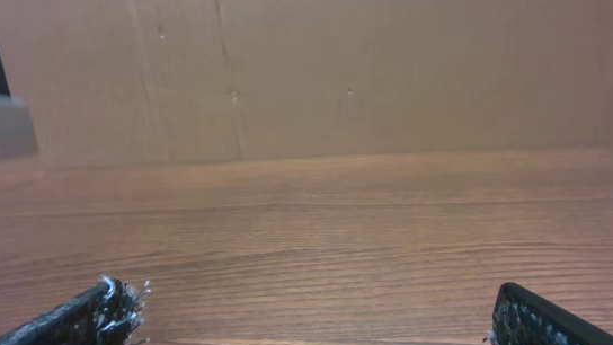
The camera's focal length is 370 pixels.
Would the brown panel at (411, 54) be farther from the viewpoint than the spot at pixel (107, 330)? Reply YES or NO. YES
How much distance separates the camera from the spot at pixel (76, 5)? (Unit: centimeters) 57.4 cm
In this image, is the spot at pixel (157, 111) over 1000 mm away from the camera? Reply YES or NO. NO
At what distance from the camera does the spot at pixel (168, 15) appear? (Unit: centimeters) 56.8 cm
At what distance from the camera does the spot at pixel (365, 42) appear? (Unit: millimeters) 558 mm
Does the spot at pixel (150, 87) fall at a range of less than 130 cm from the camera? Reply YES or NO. YES
